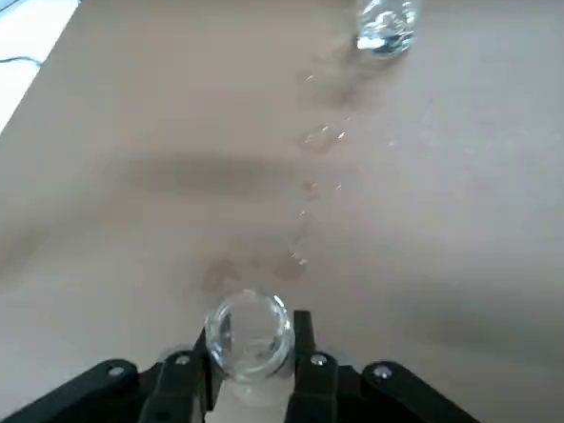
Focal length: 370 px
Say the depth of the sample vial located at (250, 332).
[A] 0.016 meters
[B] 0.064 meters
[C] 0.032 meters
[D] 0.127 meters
D
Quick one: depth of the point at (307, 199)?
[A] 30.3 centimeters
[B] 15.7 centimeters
A
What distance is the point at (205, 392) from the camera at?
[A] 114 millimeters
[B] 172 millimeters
A
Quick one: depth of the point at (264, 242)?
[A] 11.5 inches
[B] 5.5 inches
A
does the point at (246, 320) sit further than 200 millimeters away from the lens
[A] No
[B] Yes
A
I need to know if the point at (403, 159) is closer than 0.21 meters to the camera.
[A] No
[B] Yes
A
